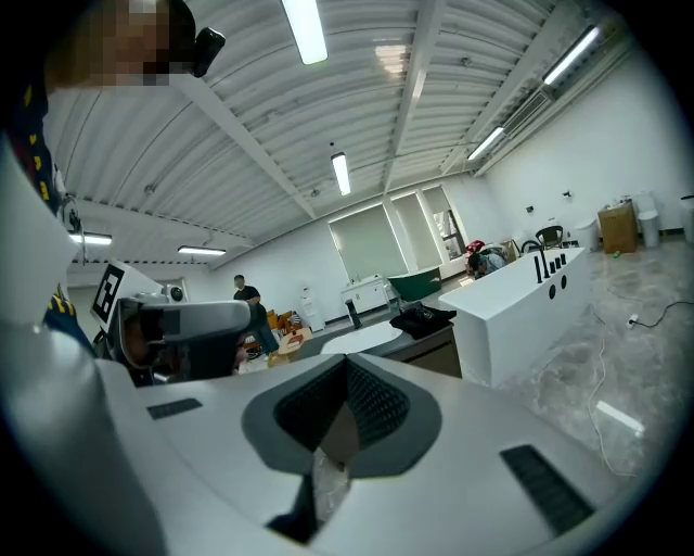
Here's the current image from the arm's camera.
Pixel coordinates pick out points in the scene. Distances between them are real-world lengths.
1. Give an estimate of the distance between the spot at pixel (x=288, y=319) and the spot at pixel (x=361, y=267).
2.30 m
2. From the viewpoint of this shot, is the spot at pixel (x=411, y=277) under 5 m away? Reply YES or NO.
YES
3. 3.2 m: is the spot at pixel (x=361, y=267) farther than that from the camera? Reply YES or NO.
YES
4. How distant is the spot at pixel (x=441, y=193) from the spot at pixel (x=344, y=308)?
4.38 m
5. Tell me the distance from the camera to the spot at pixel (x=441, y=193).
4.15 m
6. What's the depth of the spot at pixel (x=388, y=250) in this frame?
4.29 m
7. Q: distance between the spot at pixel (x=388, y=250) and the spot at pixel (x=411, y=277)?
1.12 m
